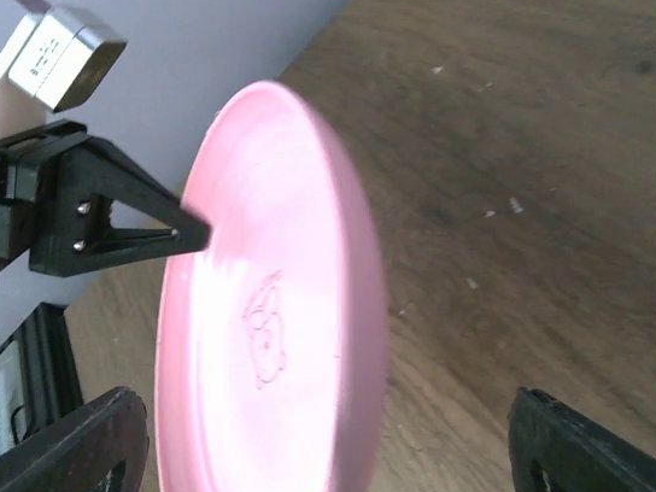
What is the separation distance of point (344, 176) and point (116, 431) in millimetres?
81

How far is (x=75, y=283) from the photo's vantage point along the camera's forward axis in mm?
712

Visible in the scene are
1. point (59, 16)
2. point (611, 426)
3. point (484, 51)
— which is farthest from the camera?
point (484, 51)

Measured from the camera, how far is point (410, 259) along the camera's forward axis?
1.296 feet

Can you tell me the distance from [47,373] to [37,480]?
649mm

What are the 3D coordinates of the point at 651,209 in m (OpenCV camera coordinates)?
(0.217, -0.025, 0.316)

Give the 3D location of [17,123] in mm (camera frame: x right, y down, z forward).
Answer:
(-148, -59, 220)

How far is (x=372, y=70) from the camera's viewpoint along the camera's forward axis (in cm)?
52.7

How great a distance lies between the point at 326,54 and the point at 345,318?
542mm

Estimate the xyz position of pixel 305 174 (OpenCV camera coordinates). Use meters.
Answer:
(-0.008, -0.027, 0.177)

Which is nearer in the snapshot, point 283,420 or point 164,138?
point 283,420

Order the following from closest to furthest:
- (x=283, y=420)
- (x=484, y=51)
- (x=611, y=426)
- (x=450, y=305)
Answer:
(x=283, y=420), (x=611, y=426), (x=450, y=305), (x=484, y=51)

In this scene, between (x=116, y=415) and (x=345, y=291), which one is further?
(x=345, y=291)

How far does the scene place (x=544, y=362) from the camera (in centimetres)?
30.9

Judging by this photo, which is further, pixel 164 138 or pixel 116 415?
pixel 164 138

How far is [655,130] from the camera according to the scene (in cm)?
33.7

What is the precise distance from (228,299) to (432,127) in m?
0.290

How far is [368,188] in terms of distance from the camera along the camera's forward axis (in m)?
0.454

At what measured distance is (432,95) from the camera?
463 mm

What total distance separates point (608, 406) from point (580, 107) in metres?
0.229

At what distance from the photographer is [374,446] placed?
113 mm

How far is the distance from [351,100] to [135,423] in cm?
48.0

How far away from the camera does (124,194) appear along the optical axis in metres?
0.236
